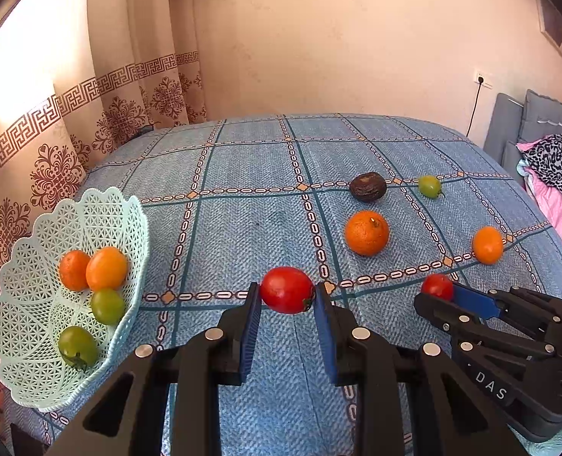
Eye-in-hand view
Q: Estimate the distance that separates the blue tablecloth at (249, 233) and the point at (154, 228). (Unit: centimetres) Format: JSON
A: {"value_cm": 10.3}
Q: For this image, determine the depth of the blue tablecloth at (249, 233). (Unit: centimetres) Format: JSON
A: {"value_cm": 21.3}
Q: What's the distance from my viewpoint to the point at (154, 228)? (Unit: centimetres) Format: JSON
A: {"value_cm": 22.0}
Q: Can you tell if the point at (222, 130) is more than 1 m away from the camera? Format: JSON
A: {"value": false}
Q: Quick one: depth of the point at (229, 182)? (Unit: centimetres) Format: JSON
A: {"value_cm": 26.6}
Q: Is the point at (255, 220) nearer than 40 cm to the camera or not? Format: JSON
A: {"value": true}
